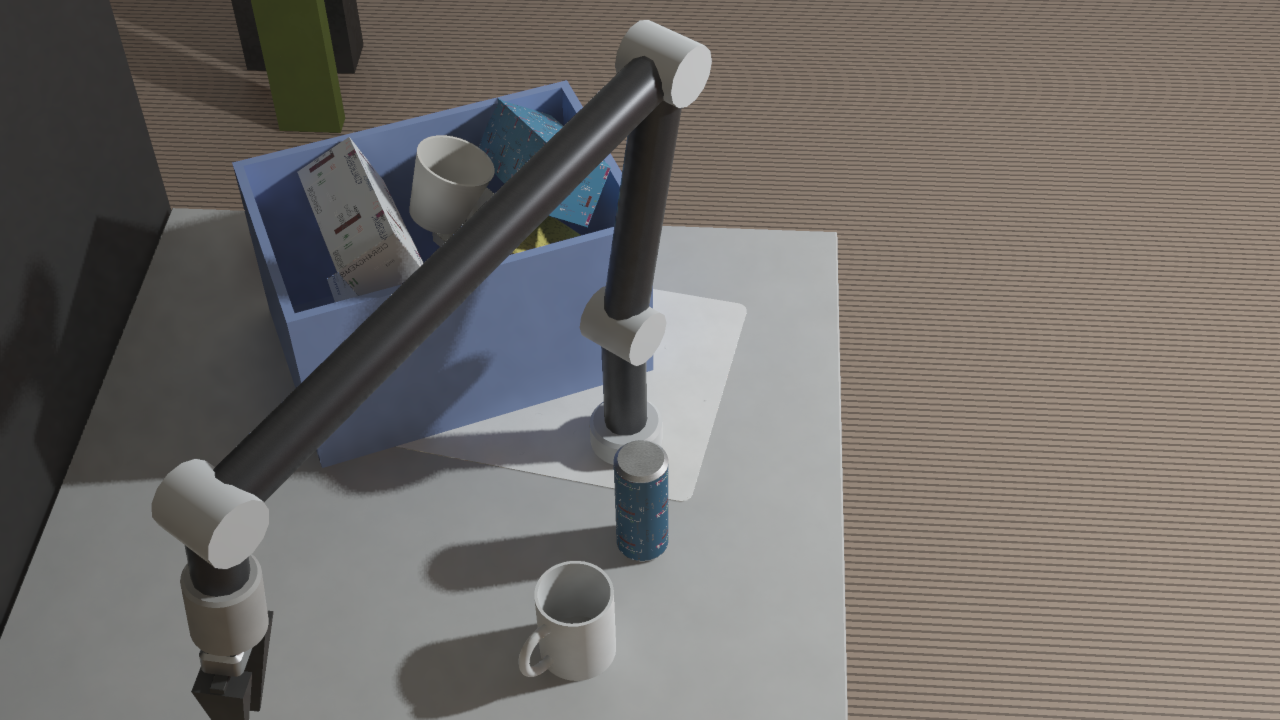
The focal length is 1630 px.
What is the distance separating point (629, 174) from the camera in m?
1.50

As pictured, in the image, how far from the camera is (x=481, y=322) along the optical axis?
167.0 centimetres

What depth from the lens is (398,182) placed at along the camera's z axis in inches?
71.97

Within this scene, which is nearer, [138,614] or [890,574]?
[138,614]

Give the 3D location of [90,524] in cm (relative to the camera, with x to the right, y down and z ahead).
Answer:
(-57.0, 17.1, 168.5)

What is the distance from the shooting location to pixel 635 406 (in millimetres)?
1682

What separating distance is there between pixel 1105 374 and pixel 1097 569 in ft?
1.33

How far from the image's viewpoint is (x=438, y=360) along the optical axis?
168.5cm

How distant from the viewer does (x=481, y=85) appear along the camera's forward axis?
3259 millimetres

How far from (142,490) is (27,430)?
0.440 feet

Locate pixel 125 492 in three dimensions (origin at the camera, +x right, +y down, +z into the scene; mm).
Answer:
(-542, 140, 1714)

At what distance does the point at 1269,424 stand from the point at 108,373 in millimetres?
1796

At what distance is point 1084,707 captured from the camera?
2265 millimetres

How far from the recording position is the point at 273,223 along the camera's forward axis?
180.2cm

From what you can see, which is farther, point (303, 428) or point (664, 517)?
point (664, 517)

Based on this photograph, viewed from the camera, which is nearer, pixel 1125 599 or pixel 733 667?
pixel 733 667

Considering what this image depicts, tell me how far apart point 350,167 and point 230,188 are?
1.42 metres
